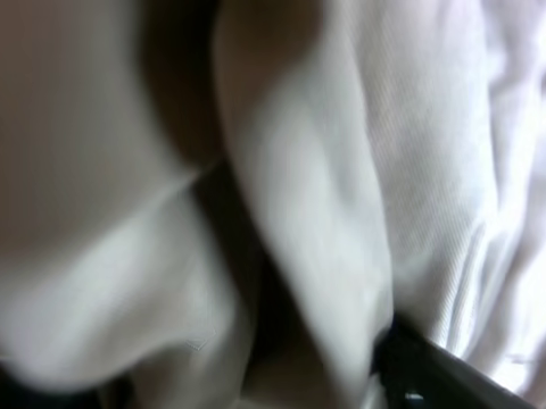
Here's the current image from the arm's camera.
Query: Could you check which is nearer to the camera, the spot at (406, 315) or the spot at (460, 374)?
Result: the spot at (460, 374)
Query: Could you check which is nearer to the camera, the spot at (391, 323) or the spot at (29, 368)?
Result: the spot at (29, 368)
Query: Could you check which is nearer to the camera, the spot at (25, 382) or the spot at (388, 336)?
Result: the spot at (25, 382)
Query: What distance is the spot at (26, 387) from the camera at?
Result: 5.8 centimeters
